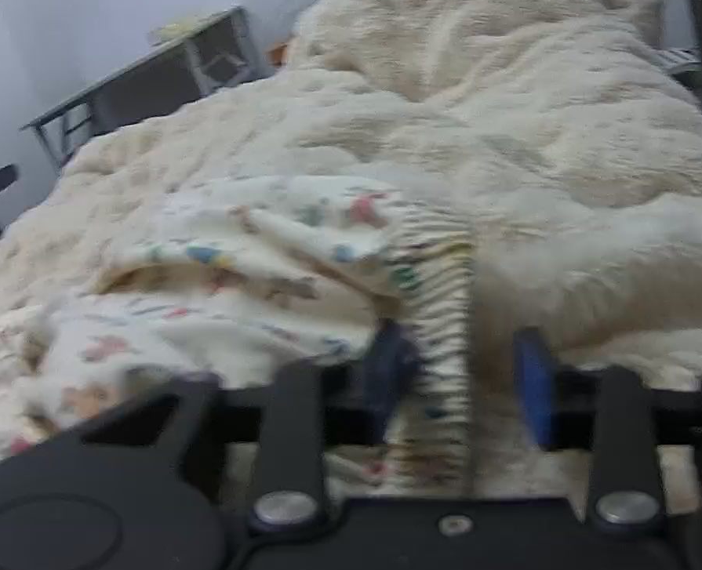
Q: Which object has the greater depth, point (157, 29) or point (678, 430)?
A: Point (157, 29).
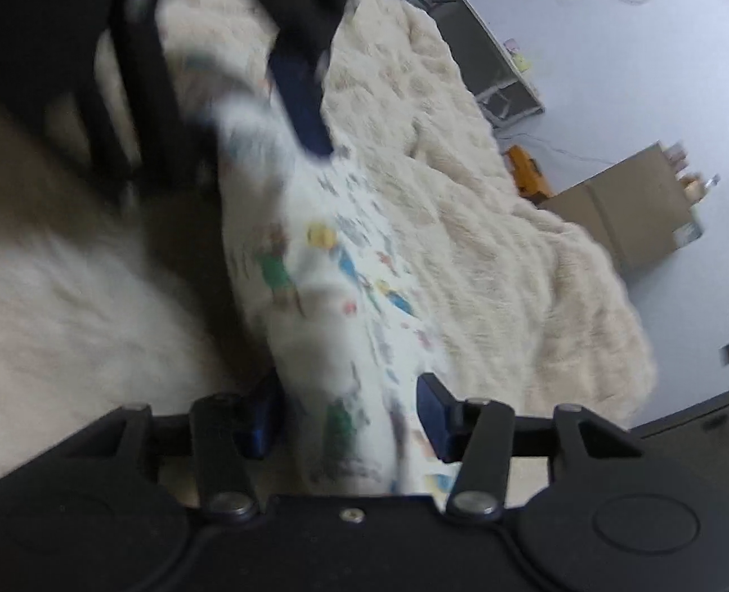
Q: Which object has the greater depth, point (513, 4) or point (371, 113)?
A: Point (513, 4).
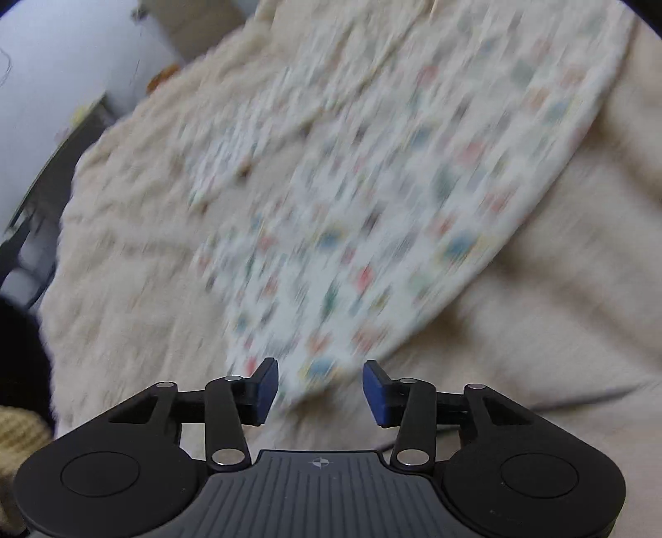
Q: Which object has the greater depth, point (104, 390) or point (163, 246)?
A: Point (163, 246).
